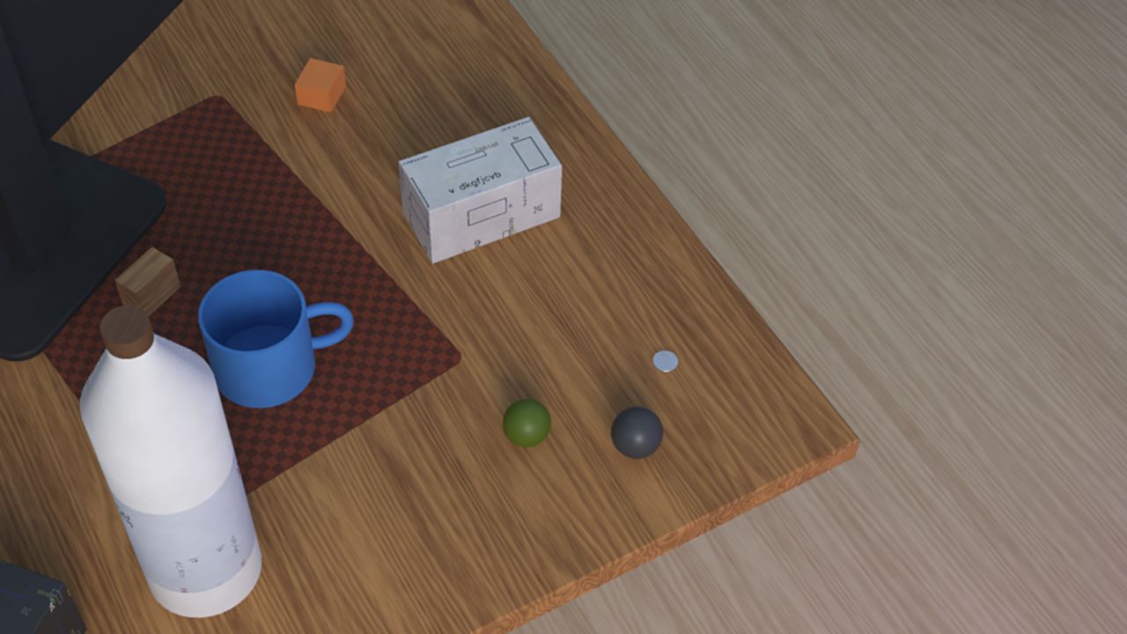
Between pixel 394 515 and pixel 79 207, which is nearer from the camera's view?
pixel 394 515

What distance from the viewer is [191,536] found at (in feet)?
3.58

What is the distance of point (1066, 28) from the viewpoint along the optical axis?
2.85 m

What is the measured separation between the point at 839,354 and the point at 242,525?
142.3 centimetres

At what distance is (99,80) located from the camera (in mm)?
1397

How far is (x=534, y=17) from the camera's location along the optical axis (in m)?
2.84

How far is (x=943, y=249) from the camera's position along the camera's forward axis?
99.55 inches

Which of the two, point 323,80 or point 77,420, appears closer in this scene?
point 77,420

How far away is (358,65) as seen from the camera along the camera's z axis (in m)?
1.55

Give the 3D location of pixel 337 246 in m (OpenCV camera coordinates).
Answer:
(-0.203, -0.063, 1.407)

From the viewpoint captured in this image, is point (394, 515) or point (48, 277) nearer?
point (394, 515)

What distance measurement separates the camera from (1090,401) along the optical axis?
7.726 feet

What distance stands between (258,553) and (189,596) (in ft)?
0.21

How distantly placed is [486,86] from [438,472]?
442 mm

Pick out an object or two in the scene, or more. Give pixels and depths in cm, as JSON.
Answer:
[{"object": "mug", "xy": [259, 325], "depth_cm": 134.6}, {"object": "coin", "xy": [665, 361], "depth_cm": 133.7}]

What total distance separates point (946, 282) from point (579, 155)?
1.17m

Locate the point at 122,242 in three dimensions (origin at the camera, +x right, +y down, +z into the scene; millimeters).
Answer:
(-392, -66, 1391)

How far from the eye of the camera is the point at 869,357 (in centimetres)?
239.4
